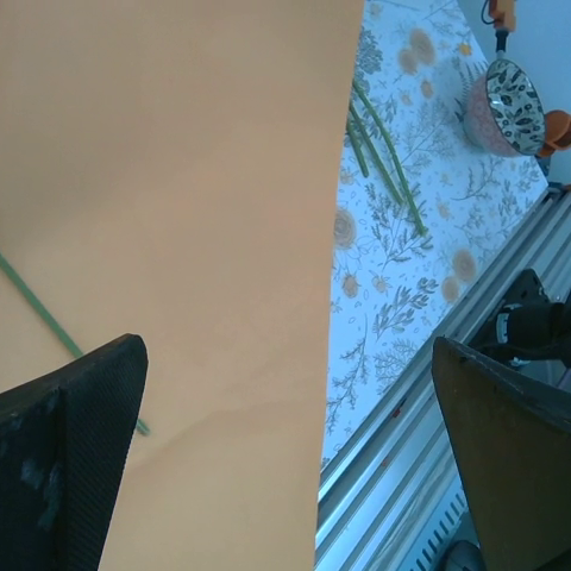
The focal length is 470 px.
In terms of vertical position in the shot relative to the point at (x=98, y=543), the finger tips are further up.
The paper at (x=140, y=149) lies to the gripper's left.
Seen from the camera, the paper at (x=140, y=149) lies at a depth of 342 mm.
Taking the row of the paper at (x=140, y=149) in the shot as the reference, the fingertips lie below it.
